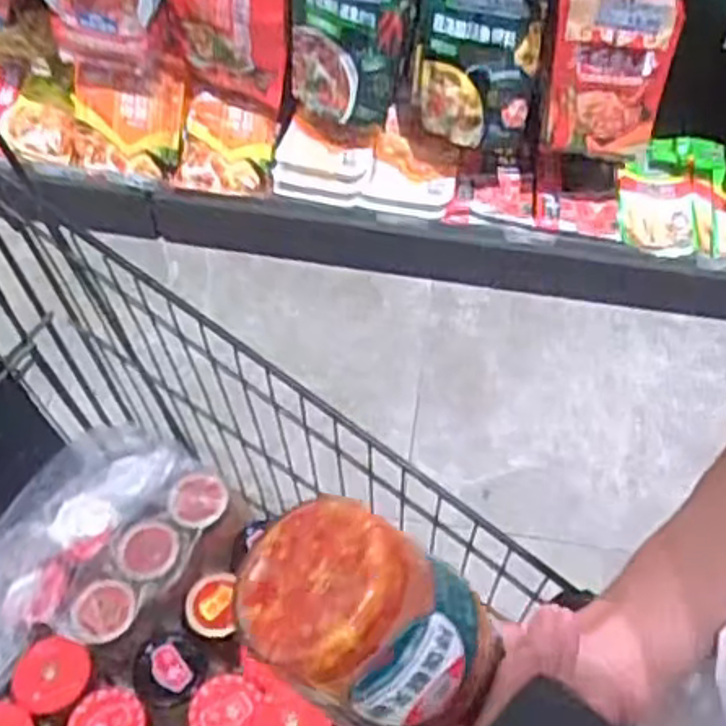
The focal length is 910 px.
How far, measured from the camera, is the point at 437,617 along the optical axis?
315 millimetres

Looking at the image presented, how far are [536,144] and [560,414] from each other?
19.49 inches

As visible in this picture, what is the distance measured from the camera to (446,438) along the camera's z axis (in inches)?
66.61

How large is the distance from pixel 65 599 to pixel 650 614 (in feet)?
1.971

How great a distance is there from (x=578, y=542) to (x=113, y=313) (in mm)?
921

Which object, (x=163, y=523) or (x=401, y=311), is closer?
(x=163, y=523)

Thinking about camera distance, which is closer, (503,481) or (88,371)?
(88,371)

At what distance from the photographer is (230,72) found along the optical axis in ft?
4.860

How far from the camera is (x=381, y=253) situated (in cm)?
161.2

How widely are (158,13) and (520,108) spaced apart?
55.7 centimetres

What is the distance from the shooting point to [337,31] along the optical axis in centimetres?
132.9

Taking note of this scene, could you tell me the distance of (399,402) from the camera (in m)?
1.654

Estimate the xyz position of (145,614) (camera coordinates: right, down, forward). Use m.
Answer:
(-0.198, 0.230, 0.854)

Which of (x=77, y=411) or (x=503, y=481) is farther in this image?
(x=503, y=481)

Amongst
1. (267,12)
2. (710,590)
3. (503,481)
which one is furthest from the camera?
(503,481)

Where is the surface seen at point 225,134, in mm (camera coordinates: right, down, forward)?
(-236, -394, 1583)

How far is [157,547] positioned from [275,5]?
853 millimetres

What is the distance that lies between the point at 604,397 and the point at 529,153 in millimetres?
427

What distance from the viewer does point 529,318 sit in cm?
164.3

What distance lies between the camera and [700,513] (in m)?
0.436

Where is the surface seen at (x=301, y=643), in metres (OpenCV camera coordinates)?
(-0.020, 0.091, 0.302)

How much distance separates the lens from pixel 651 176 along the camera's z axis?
1.515m

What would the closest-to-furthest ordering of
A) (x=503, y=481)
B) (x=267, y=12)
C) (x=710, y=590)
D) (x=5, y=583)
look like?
1. (x=710, y=590)
2. (x=5, y=583)
3. (x=267, y=12)
4. (x=503, y=481)
